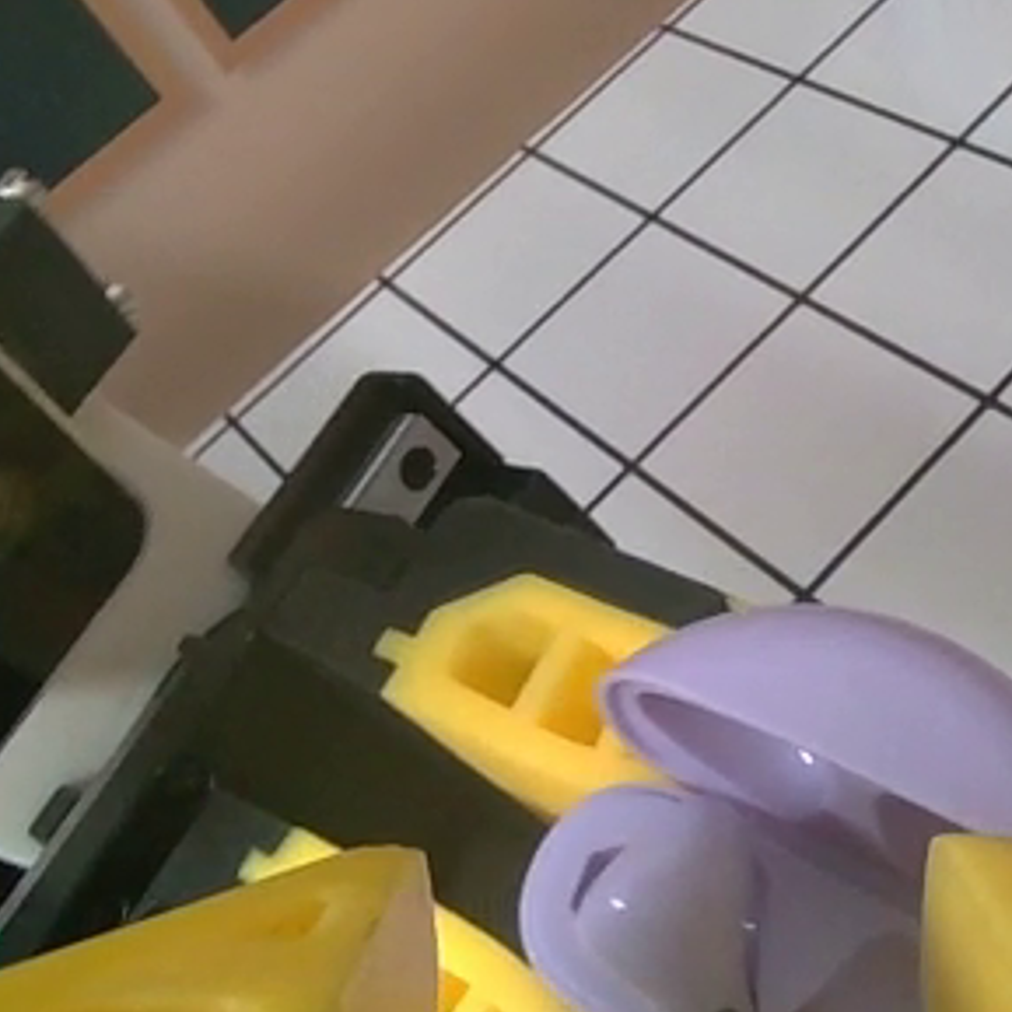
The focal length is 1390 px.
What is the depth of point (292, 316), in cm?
70.8
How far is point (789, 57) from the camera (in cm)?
67.4
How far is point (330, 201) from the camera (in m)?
0.728
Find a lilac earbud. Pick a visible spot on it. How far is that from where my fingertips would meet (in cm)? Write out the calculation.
Where the fingertips would meet: pixel (677, 913), depth ≈ 9.3 cm
Lilac earbud: pixel (667, 905), depth ≈ 11.2 cm
Forward = object depth - fingertip depth = 11.2 - 9.3 = 1.9 cm
Right of the fingertips ≈ 0.0 cm
Down from the fingertips ≈ 0.6 cm
Straight-line distance = sqrt(forward^2 + right^2 + down^2) = sqrt(1.9^2 + 0.0^2 + 0.6^2) = 2.0 cm
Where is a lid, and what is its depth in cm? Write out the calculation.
Location: (863, 730)
Edges: (836, 838), (924, 632)
Apparent span = sqrt((924 - 836)^2 + (838 - 632)^2) = 224 px
Physical span ≈ 1.8 cm
Distance from the camera = focal length * physical span / apparent span = 1390 * 1.8 / 224 = 11.2 cm
